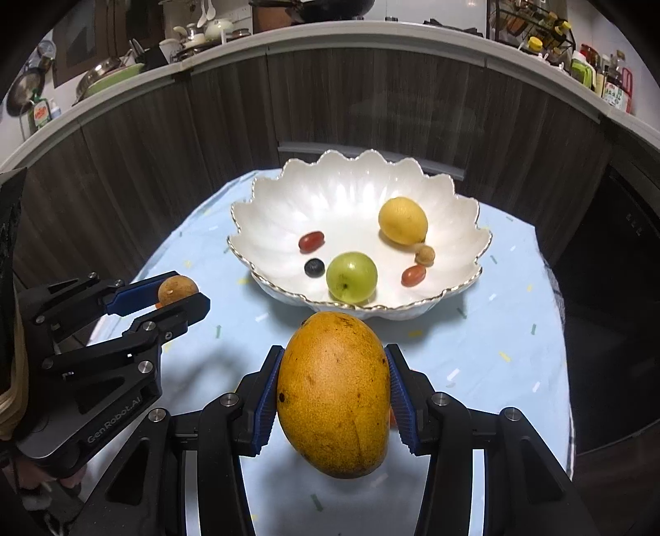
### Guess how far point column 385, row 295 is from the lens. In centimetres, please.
25.6 centimetres

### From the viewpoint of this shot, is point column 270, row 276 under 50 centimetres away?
yep

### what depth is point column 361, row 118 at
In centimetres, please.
58.3 centimetres

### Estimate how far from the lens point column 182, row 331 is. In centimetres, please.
12.5 centimetres

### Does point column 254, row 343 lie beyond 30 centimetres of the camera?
nope

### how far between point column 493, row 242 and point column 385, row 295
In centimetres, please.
20.1 centimetres

